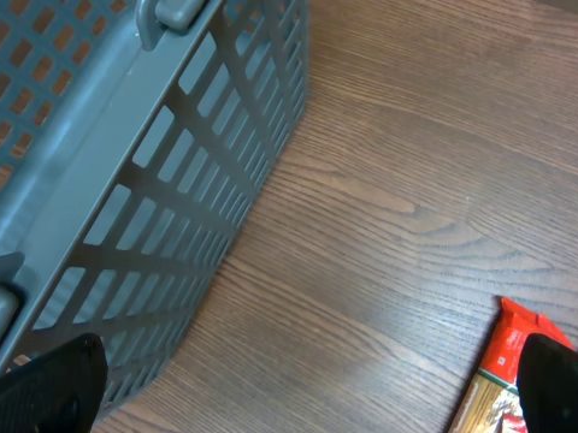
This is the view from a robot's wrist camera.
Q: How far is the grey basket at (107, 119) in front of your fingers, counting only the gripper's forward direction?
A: 6.8 centimetres forward.
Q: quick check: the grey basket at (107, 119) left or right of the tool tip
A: left
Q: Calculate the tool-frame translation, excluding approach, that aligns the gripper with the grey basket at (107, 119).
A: 7.0 centimetres left and 4.3 centimetres up.
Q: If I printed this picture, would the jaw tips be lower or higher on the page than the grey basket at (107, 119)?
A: Lower.
